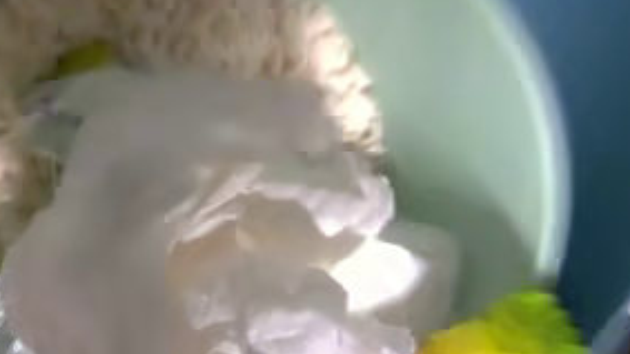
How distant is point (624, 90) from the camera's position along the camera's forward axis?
14.0cm

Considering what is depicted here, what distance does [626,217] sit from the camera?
14.3 cm

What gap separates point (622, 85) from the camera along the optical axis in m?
0.140

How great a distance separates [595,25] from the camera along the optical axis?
13.9cm

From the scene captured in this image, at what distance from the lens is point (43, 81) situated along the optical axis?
0.116m

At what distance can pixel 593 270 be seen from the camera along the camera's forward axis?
5.70 inches

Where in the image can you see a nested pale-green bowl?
[477,85]

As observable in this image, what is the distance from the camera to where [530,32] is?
0.146m

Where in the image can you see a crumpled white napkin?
(210, 261)
